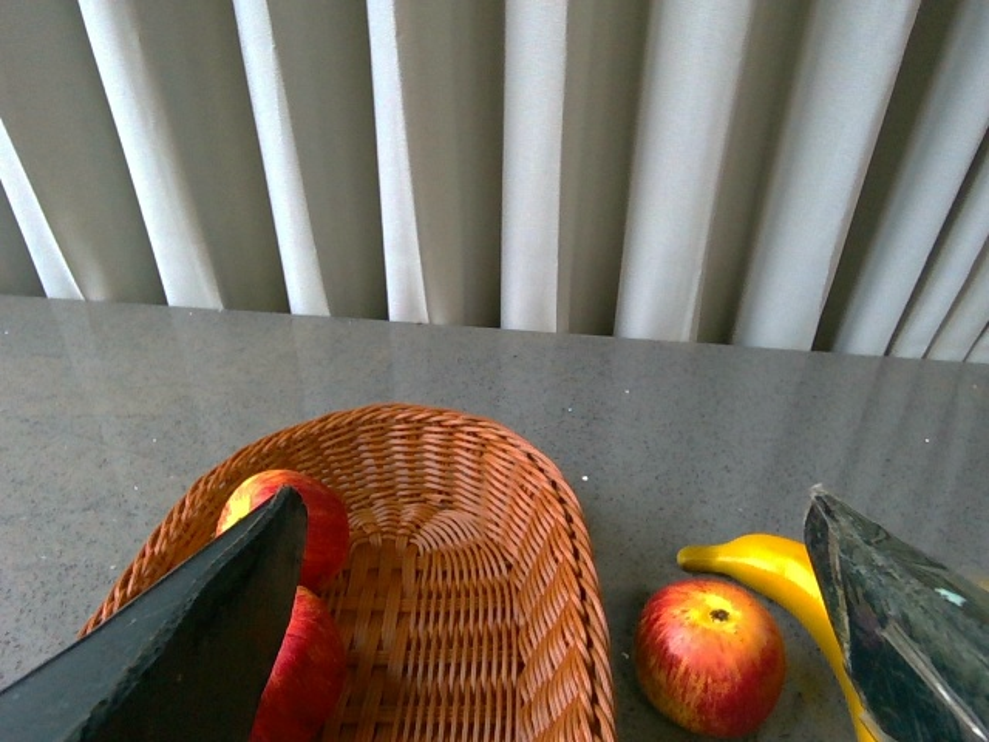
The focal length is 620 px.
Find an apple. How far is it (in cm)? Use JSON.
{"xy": [708, 642], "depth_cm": 28.7}
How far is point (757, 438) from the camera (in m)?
0.523
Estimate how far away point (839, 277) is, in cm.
62.9
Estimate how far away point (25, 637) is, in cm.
35.5
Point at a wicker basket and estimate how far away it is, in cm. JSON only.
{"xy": [465, 599], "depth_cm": 35.5}
